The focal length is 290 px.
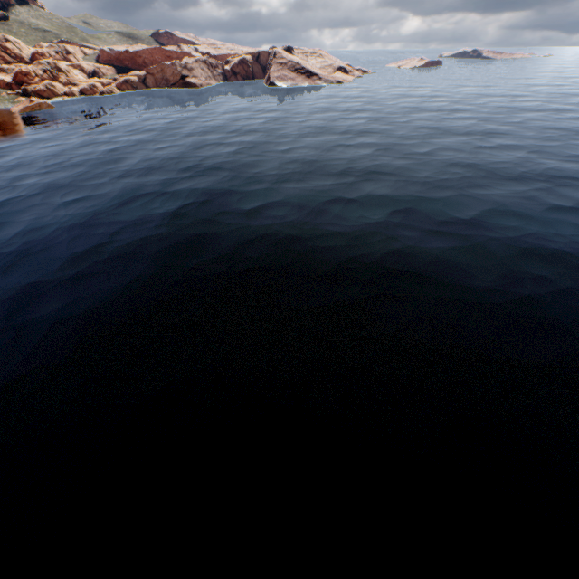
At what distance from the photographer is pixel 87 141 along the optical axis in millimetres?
49906

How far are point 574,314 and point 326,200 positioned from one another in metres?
20.7

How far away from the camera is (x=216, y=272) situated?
20.5m

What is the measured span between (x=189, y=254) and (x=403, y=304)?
51.9ft

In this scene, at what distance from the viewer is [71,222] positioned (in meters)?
27.0

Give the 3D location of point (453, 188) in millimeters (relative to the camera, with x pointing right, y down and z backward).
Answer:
(17441, -10714, -30750)

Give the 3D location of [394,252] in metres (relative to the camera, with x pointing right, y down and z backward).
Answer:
(7.94, -2.76, -21.81)

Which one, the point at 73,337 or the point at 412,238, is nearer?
the point at 73,337

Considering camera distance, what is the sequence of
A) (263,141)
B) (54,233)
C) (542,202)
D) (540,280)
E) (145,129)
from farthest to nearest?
(145,129) → (263,141) → (542,202) → (54,233) → (540,280)

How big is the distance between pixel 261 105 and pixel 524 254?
72813mm

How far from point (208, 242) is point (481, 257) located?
20882 mm

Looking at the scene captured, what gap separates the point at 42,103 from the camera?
7644 centimetres

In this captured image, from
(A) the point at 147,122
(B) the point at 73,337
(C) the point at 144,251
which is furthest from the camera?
(A) the point at 147,122

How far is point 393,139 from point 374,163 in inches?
495

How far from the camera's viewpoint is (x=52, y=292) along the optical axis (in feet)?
63.5

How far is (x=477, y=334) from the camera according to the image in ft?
51.6

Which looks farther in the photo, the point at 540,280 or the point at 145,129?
the point at 145,129

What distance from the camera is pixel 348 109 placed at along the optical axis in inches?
2625

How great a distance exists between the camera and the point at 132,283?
65.1 feet

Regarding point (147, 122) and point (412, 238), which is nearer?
point (412, 238)

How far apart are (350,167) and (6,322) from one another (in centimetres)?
3557

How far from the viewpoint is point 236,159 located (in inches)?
1578

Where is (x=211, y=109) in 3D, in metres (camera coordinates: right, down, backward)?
(-19.06, -43.73, -70.50)
